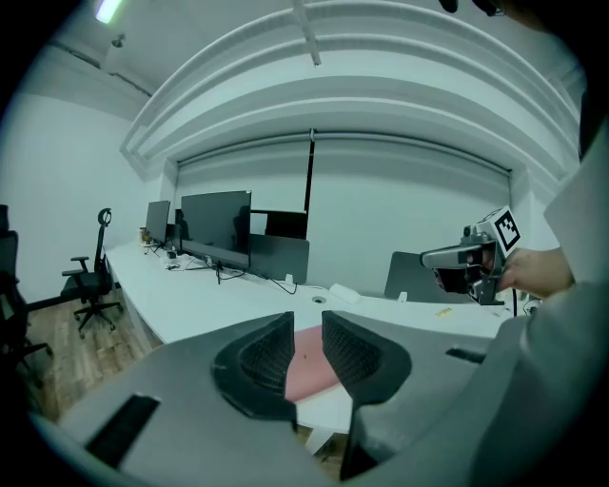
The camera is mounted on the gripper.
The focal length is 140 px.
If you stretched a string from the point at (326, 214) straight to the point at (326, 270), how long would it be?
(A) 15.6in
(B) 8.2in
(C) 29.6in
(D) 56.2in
(A)
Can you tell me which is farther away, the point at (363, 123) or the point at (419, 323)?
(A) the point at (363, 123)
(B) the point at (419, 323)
(A)
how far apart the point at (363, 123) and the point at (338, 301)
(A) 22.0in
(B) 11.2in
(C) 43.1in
(C)
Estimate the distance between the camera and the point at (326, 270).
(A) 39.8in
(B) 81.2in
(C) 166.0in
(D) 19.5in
(A)
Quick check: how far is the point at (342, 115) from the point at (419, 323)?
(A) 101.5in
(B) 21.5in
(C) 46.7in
(C)
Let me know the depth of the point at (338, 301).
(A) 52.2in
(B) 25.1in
(B)
